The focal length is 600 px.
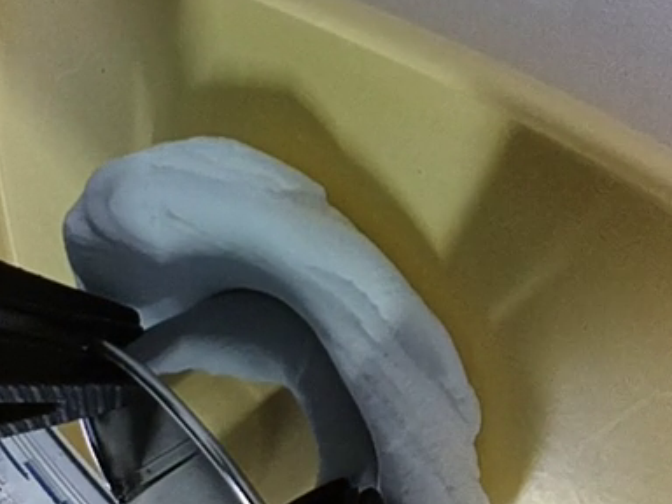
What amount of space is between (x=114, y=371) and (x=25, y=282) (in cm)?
2.2

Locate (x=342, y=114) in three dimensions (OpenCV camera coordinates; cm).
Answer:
(0.1, -2.2, 9.3)

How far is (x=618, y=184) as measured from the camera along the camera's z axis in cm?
7.0

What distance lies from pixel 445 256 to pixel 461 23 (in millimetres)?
36

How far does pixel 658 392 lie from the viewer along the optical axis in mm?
79

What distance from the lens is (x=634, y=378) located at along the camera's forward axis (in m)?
0.081

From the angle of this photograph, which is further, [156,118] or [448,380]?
[156,118]

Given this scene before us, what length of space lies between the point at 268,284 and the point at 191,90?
4.5 cm

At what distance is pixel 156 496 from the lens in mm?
117

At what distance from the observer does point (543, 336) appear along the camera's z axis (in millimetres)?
89

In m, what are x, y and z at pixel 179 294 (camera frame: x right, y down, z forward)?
(-0.028, 0.008, 0.106)

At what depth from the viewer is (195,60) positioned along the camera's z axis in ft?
0.356

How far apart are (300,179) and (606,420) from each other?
6.2 cm

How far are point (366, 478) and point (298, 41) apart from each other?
0.236 ft

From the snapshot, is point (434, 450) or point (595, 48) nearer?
point (595, 48)

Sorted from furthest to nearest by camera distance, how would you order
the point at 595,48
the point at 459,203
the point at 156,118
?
1. the point at 156,118
2. the point at 459,203
3. the point at 595,48

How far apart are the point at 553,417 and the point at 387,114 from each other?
0.056 meters

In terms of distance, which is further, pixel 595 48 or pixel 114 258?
pixel 114 258

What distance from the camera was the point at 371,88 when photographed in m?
0.087

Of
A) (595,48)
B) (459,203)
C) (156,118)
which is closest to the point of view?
(595,48)

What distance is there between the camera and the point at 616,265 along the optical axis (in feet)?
0.247

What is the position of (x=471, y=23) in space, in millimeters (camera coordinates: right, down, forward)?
(18, -30, 75)

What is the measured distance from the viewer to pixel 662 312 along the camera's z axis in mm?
74
